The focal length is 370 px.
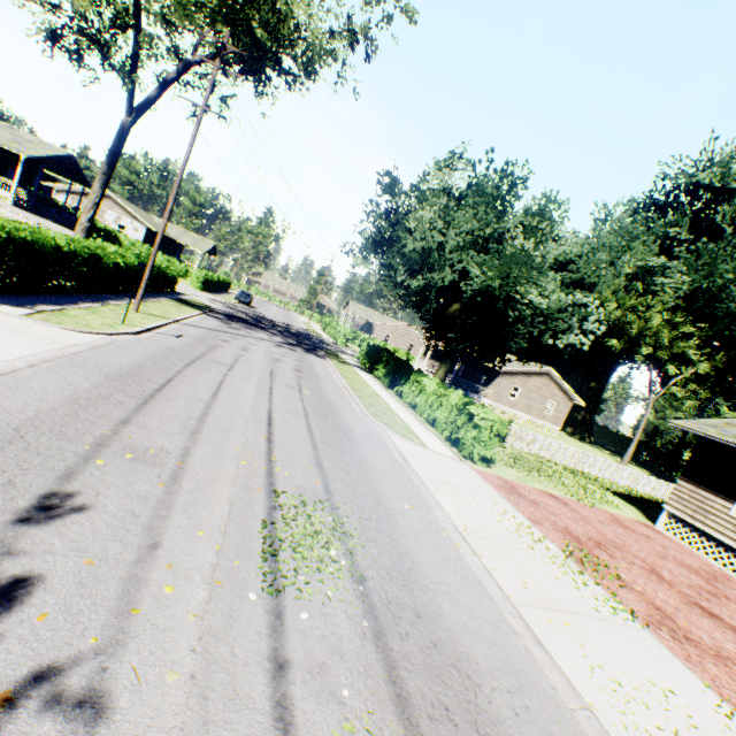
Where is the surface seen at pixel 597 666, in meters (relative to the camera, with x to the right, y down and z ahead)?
(3.31, 4.30, 5.30)

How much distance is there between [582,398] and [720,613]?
50.2m

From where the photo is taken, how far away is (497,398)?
39.1 metres

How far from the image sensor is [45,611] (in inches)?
123

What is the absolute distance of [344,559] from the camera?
5410 mm

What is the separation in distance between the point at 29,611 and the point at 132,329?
1170 cm

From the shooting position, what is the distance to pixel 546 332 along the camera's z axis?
1902 cm

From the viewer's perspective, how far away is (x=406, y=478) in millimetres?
9609

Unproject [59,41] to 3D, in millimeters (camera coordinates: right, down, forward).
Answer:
(-13130, -13864, 15648)

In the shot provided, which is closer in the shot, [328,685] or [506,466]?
[328,685]

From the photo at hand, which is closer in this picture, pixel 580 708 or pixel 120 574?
pixel 120 574

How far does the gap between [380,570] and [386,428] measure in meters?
8.25

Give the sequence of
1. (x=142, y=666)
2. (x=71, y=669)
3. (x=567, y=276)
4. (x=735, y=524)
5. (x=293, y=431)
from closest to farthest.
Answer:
1. (x=71, y=669)
2. (x=142, y=666)
3. (x=293, y=431)
4. (x=735, y=524)
5. (x=567, y=276)

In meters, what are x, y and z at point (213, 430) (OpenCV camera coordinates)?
(-3.30, 1.34, 7.86)

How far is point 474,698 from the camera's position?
3.99 m

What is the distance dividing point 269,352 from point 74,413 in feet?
45.4

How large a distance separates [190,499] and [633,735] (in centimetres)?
628

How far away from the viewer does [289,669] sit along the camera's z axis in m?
3.49

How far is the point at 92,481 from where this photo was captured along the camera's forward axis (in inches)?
193

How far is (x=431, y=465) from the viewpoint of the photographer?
11.6 meters

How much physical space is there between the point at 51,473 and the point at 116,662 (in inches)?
114

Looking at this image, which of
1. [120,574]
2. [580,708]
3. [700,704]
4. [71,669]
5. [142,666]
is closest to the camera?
[71,669]

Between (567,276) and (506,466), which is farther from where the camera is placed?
(567,276)
